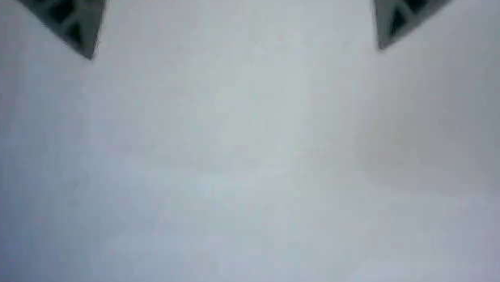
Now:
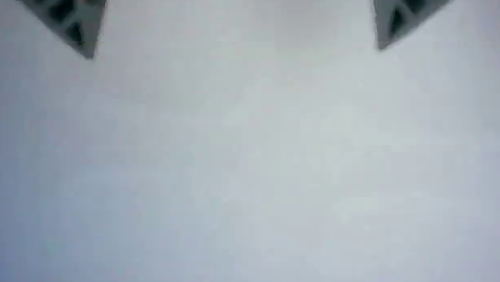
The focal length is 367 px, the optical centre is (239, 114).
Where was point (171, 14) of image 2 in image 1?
out of view
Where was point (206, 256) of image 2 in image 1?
[212, 196]
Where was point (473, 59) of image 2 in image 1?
[475, 7]
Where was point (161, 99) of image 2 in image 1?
[164, 59]
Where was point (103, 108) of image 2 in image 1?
[111, 70]
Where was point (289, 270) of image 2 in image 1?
[277, 206]
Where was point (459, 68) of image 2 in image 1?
[457, 18]
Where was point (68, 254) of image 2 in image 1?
[103, 197]
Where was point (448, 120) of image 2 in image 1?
[434, 75]
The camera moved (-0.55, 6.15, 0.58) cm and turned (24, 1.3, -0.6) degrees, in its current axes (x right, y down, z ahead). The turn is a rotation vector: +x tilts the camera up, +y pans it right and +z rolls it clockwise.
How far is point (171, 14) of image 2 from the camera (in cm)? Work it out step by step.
Same point in image 1: out of view, so can't triangulate
Estimated depth ≈ 21.0 cm
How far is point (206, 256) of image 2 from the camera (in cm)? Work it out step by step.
Same point in image 1: (212, 196)
Lens distortion: small
Corrected for the turn = (212, 196) rotated by (-24, -1.3, 0.6) degrees = (195, 387)
Shift in y = 387 − 256 = 131 px
Pixels from centre = 387 − 114 = 273 px
Depth = (focal length × move down − pixels from centre × move ahead) ÷ shift = (367 × 6.15 − 273 × 0.58) ÷ 131 = (2257.05 − 158.34) ÷ 131 = 2098.71 ÷ 131 = 16.0 cm
